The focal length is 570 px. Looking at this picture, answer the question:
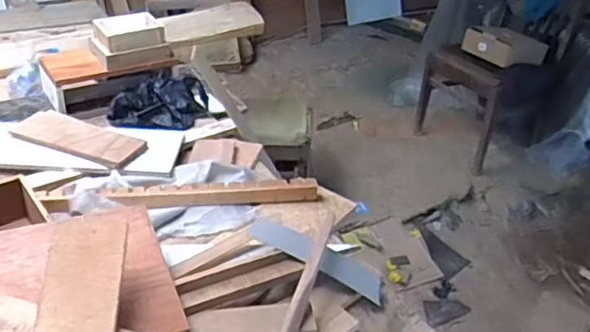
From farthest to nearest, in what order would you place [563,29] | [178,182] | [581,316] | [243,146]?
1. [563,29]
2. [581,316]
3. [243,146]
4. [178,182]

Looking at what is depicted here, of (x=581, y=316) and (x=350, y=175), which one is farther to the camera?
(x=350, y=175)

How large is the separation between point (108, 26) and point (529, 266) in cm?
178.1

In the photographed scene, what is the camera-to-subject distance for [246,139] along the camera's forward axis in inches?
57.53

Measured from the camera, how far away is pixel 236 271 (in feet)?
3.301

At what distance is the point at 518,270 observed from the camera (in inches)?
88.08

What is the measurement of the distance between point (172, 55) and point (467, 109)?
1.580 metres

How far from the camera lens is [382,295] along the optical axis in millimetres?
1060

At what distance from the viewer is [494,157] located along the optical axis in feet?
8.651

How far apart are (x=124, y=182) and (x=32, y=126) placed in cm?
33.3

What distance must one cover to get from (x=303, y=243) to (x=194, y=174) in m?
0.342

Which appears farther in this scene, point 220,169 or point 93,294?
point 220,169

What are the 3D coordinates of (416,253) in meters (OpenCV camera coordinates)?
(0.471, 0.338, 2.265)

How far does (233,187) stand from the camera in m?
1.248

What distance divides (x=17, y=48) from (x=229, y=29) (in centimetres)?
71.7

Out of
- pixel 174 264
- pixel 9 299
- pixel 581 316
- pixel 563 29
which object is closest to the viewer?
pixel 9 299

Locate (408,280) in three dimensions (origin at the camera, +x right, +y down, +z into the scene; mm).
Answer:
(423, 427, 2183)

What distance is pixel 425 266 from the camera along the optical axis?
87.55 inches

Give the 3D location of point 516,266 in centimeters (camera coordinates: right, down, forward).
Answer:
(85.5, 38.5, 226.2)

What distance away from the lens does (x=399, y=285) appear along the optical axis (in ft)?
7.103

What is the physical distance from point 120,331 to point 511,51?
215.4 centimetres

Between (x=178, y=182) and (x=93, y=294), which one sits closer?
(x=93, y=294)

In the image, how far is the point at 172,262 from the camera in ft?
3.734
